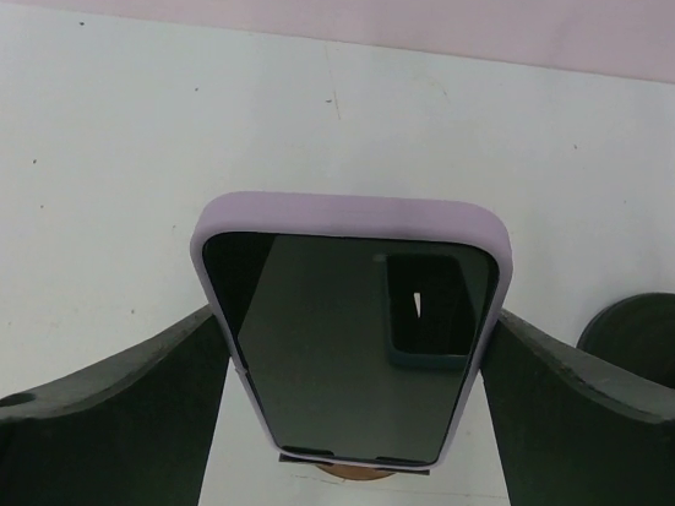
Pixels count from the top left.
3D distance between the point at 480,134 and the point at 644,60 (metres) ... 0.129
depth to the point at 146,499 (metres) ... 0.090
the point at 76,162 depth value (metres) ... 0.340
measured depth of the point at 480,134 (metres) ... 0.337
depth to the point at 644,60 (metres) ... 0.332
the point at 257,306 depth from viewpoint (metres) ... 0.117
